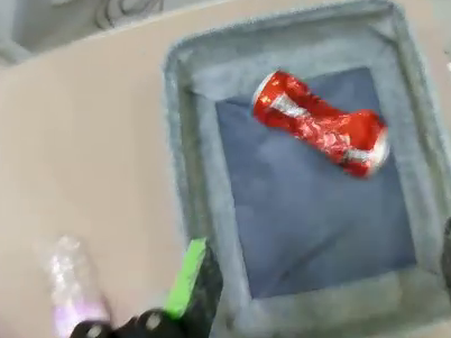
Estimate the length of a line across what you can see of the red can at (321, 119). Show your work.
Real size ≈ 12.8 cm
Opposite edges: (261, 85), (386, 157)
Apparent size = √((386 - 261)² + (157 - 85)²) = 144 px
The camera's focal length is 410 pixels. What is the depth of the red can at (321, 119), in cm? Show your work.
Distance from the camera = focal length × real size / apparent size = 410 × 12.8 / 144 = 36.4 cm
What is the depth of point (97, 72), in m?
0.464
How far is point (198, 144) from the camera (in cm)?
40.3
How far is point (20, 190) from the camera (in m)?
0.448
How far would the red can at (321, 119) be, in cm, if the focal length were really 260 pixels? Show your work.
Distance from the camera = focal length × real size / apparent size = 260 × 12.8 / 144 = 23.1 cm
